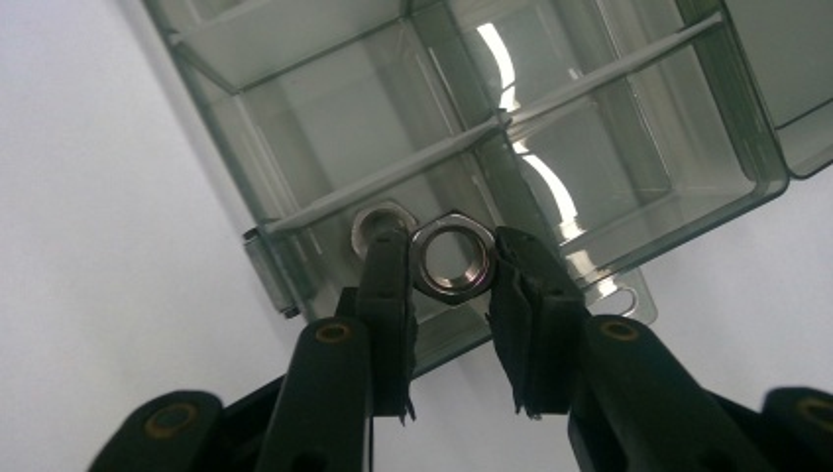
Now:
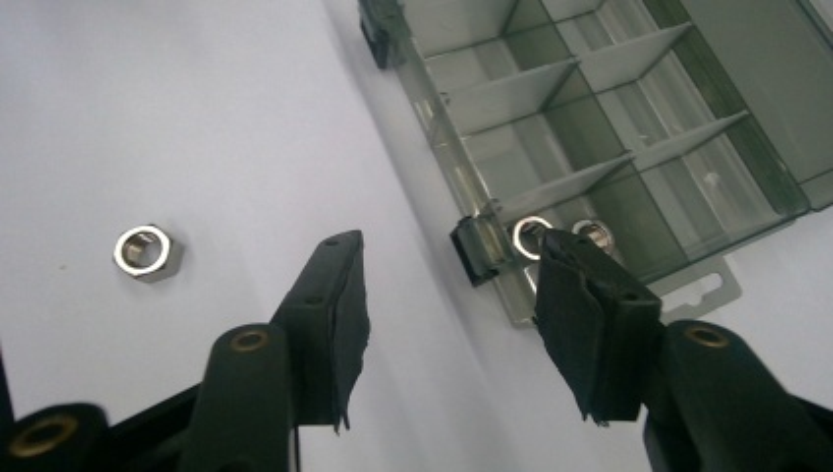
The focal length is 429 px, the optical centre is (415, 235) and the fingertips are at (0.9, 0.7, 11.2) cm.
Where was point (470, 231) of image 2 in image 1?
[260, 249]
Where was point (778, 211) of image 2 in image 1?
[750, 177]
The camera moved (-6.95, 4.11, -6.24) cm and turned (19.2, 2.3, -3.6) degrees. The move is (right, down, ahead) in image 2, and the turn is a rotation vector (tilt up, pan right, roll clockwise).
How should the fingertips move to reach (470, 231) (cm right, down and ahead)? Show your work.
In image 1: (260, 249)
Lens distortion: small
With the camera's turn undone = (260, 249) rotated by (-19.2, -2.3, 3.6) degrees = (223, 390)
Parallax in x = 223 - 470 = -247 px
Pixels from centre = 223 - 415 = -192 px
Depth = (focal length × move right - pixels from centre × move ahead) / parallax = (429 × (-6.95) - (-192) × (-6.24)) / (-247) = (-2981.55 - 1198.08) / (-247) = -4179.63 / (-247) = 16.9 cm
Right of the camera = (x - centre x) × depth / focal length = (470 - 415) × 16.9 / 429 = 2.2 cm
Down from the camera = (y - centre y) × depth / focal length = (231 - 235) × 16.9 / 429 = -0.2 cm
Offset = (right, down, depth) - fingertips = (2.2, -0.2, 16.9) - (0.9, 0.7, 11.2) = (1.3, -0.9, 5.7) cm
Is that point where the fingertips would close? no
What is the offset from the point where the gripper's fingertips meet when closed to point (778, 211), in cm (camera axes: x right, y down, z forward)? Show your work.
In image 1: (750, 177)
Lens distortion: small
With the camera's turn undone = (750, 177) rotated by (-19.2, -2.3, 3.6) degrees = (728, 342)
Parallax in y = 342 - 211 = 131 px
Pixels from centre = 342 - 235 = 107 px
Depth = (focal length × move down - pixels from centre × move ahead) / parallax = (429 × 4.11 - 107 × (-6.24)) / 131 = (1763.19 - (-667.68)) / 131 = 2430.87 / 131 = 18.6 cm
Right of the camera ≈ 16.0 cm
Down from the camera ≈ -1.1 cm
Offset = (right, down, depth) - fingertips = (16.0, -1.1, 18.6) - (0.9, 0.7, 11.2) = (15.1, -1.8, 7.4) cm
Is that point where the fingertips would close? no
